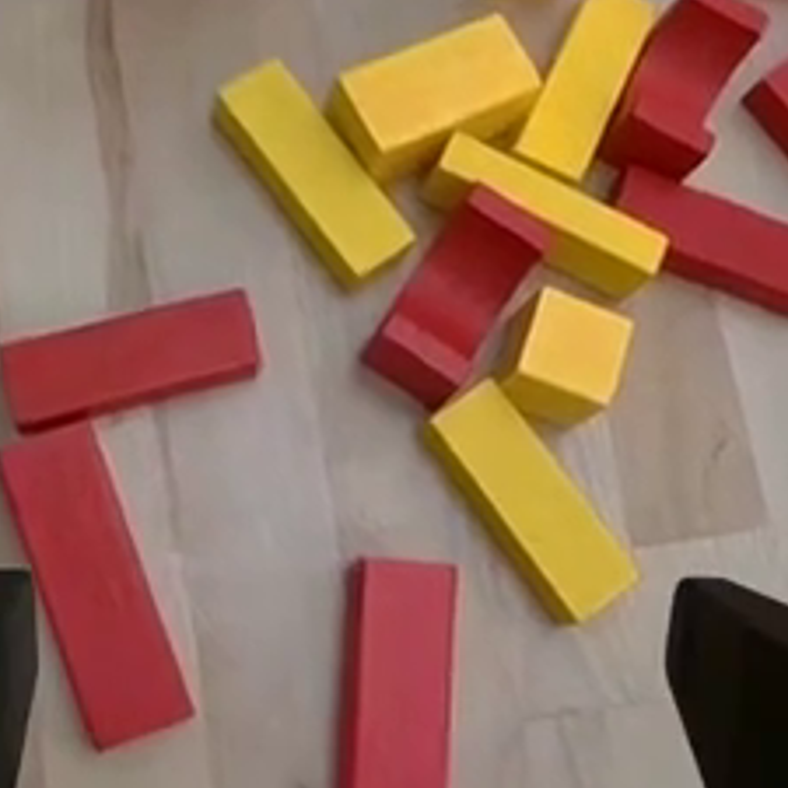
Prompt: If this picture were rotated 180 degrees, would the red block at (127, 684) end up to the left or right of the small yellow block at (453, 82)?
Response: Right.

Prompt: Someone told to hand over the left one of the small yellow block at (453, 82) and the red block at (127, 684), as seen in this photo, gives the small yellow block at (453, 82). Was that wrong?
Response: Yes.

